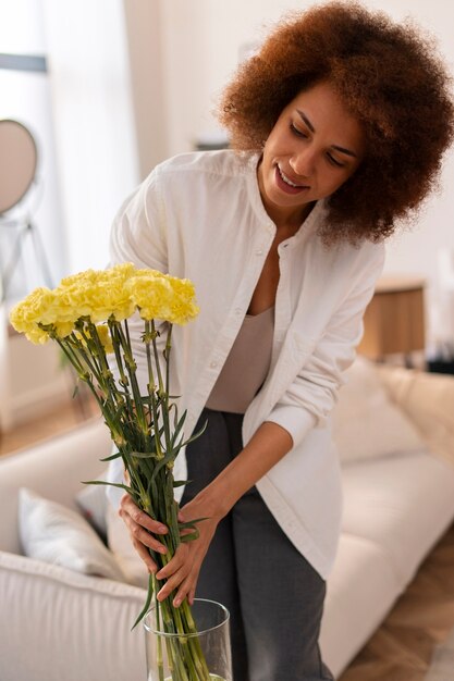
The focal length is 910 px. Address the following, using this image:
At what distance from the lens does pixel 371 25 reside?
1443mm

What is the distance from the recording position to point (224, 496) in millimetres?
1403

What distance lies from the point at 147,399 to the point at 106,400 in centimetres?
5

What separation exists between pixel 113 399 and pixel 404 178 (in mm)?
657

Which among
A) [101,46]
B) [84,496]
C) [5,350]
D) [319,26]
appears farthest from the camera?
[101,46]

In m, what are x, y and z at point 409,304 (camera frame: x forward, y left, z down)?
(4.29, -0.87, -0.17)

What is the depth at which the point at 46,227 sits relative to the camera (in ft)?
19.0

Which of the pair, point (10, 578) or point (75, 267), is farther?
point (75, 267)

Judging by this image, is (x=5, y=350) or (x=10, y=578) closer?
(x=10, y=578)

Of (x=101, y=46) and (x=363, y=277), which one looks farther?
(x=101, y=46)

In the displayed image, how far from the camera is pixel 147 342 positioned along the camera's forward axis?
3.63 ft

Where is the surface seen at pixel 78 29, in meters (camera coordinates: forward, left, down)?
(5.84, 0.96, -2.01)

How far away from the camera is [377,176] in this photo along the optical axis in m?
1.50

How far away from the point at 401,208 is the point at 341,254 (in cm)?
14

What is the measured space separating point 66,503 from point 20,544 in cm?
25

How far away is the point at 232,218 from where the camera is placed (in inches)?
61.4

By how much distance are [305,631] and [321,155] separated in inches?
33.2

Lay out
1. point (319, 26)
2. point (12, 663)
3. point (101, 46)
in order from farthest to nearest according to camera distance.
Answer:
1. point (101, 46)
2. point (12, 663)
3. point (319, 26)

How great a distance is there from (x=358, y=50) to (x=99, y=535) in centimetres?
146

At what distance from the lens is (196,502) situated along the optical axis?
1368 millimetres

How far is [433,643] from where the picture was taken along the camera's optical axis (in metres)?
2.66

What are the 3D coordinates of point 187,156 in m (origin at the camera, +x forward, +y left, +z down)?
(1.58, 0.07, -0.32)

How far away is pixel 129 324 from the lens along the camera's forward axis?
4.81ft
